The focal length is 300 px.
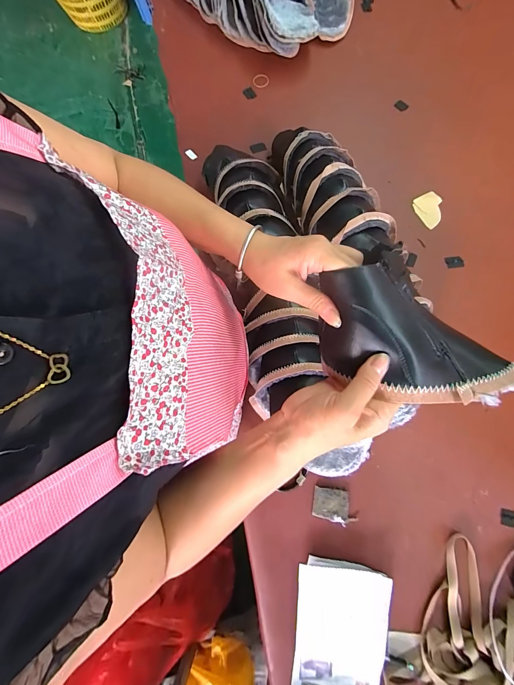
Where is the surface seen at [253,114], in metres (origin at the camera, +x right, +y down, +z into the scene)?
(-0.009, -0.681, 0.807)

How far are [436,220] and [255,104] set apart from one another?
613mm

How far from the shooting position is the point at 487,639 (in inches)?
23.96

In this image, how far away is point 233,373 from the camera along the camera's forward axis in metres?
0.46

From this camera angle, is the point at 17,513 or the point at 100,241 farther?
the point at 100,241

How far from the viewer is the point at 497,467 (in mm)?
660

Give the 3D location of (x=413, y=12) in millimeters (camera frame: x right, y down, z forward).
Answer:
(511, -1079, 808)

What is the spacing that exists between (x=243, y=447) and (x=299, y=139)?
2.144 feet

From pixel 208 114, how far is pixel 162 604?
159.1 cm

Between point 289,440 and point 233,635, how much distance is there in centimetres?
130.4

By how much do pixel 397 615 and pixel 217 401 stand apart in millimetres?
566

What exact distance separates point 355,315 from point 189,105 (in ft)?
3.06

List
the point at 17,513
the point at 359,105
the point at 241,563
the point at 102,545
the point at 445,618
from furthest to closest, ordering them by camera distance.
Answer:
the point at 241,563 → the point at 359,105 → the point at 445,618 → the point at 102,545 → the point at 17,513

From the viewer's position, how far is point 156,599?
3.912ft

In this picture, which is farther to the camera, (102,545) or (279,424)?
(279,424)

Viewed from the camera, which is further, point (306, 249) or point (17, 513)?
point (306, 249)

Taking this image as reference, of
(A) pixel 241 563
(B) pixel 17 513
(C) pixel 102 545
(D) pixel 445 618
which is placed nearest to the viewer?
(B) pixel 17 513

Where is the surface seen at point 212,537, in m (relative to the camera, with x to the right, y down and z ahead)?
(-0.044, 0.195, 0.356)

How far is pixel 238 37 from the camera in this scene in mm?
787

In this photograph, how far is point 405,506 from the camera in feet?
2.15

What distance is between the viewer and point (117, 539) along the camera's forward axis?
0.710 ft

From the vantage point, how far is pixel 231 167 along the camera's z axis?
0.62 meters

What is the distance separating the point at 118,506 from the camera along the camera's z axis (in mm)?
213
